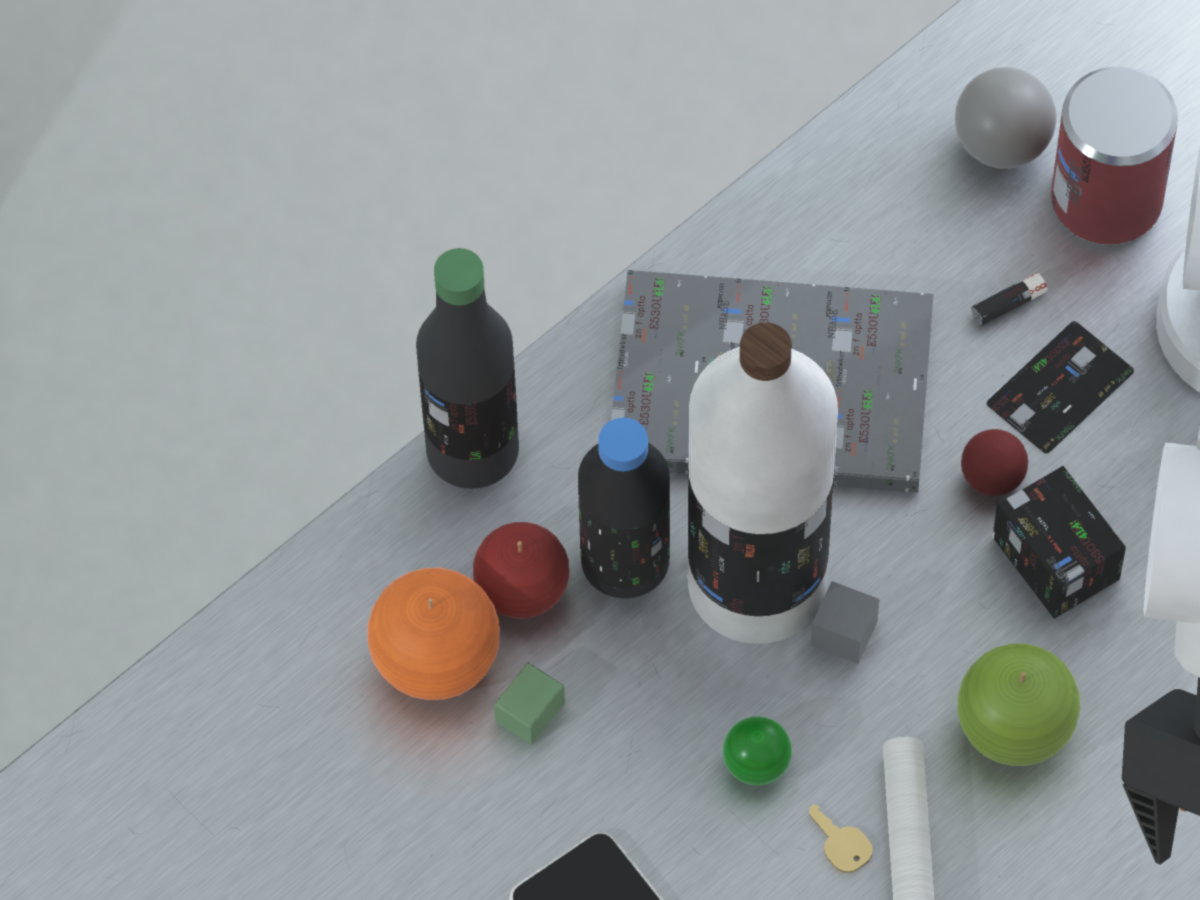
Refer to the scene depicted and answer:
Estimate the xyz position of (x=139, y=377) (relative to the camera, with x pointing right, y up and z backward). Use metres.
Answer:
(-0.400, 0.063, -4.222)

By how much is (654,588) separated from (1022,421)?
26.5 cm

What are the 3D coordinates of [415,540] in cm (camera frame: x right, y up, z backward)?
(-11.7, -5.8, -309.7)

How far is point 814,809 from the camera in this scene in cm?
300.5

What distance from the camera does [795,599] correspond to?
3018 mm

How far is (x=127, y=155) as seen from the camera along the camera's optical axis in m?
4.326

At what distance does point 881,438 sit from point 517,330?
1.163m

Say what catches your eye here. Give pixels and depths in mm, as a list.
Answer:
- battery (1009, 299): 3157 mm
- block (844, 622): 3031 mm

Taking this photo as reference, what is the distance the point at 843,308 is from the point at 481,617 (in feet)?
1.109

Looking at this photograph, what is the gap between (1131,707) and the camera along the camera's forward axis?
119.58 inches

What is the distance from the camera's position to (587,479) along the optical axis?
9.764ft

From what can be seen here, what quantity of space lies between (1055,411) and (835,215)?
202 millimetres

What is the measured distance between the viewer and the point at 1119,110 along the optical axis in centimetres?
310.9

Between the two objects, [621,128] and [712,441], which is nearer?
[712,441]

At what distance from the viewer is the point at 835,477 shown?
10.173 feet

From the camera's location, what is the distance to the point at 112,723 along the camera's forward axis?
9.977ft

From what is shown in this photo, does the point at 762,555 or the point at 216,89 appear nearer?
the point at 762,555

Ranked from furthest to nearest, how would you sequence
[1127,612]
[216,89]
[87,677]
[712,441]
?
[216,89]
[87,677]
[1127,612]
[712,441]
